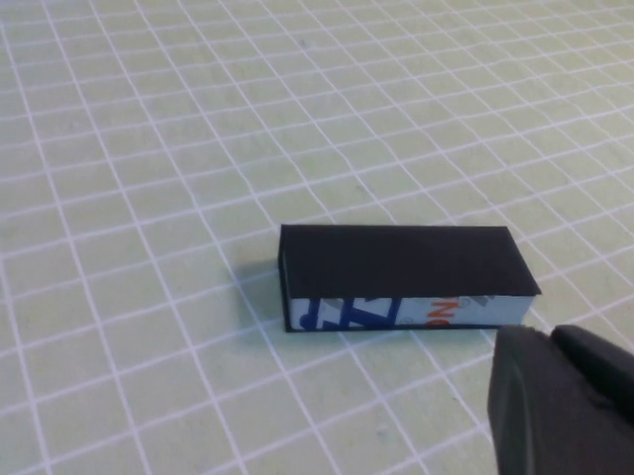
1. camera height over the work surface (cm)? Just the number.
33.4
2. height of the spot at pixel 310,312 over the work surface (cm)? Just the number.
2.0
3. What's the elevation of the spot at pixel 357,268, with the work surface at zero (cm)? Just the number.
3.7
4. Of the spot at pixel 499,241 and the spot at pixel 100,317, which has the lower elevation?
spot at pixel 100,317
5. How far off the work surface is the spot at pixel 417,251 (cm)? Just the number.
3.9
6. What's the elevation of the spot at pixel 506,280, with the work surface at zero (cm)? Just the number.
3.6
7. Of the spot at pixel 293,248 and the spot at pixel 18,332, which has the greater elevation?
spot at pixel 293,248
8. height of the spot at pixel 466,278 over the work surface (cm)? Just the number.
3.6
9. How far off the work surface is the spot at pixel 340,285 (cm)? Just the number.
3.5
